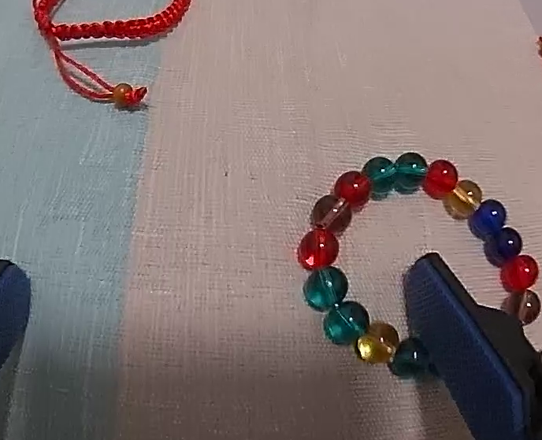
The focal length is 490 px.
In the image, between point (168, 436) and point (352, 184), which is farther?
point (352, 184)

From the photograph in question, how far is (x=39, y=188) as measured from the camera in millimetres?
118

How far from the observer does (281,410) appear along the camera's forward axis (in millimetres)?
104

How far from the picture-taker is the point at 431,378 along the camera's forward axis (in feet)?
0.361

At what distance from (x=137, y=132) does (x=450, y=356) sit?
0.098 m

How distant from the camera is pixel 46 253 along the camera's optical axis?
11.1cm

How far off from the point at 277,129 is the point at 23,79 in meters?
0.081

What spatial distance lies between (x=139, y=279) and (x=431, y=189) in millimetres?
81

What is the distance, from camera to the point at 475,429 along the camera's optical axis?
0.079 metres

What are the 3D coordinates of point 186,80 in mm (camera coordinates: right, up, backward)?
(-25, 42, -139)

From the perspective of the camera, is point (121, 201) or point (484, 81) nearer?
point (121, 201)

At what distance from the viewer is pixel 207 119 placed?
13.4 centimetres

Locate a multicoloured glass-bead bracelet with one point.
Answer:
(318, 249)

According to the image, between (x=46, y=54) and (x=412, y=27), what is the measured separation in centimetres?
12.9

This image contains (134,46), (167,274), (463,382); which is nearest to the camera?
(463,382)

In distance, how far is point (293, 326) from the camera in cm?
11.2

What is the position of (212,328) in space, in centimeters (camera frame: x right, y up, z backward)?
(-1.3, -2.5, -11.0)

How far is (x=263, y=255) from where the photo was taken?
11.9 centimetres
